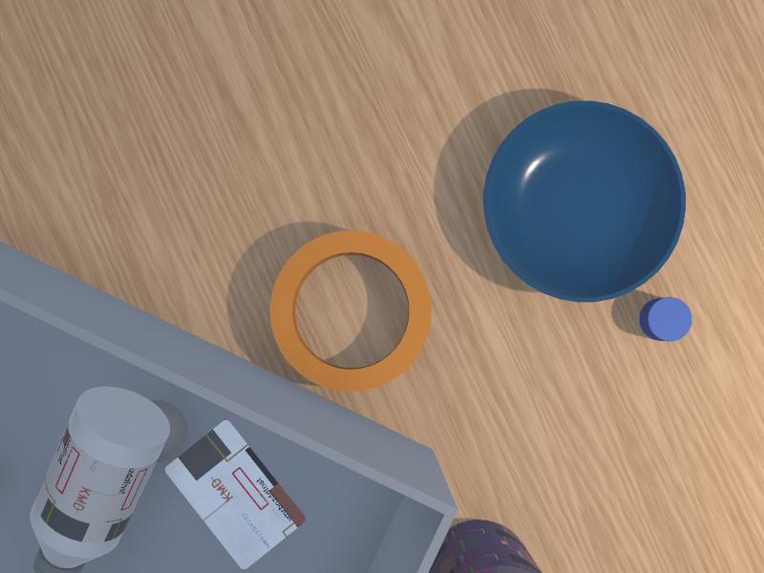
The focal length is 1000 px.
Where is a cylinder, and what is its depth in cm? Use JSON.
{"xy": [666, 319], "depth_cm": 64.6}
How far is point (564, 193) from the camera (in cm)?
66.8
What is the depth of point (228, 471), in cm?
66.1
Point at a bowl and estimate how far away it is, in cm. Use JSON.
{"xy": [584, 201], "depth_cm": 66.8}
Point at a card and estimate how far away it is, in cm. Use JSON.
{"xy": [235, 494], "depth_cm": 66.0}
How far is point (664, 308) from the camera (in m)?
0.647
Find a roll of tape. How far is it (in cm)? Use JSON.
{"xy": [292, 286], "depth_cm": 64.6}
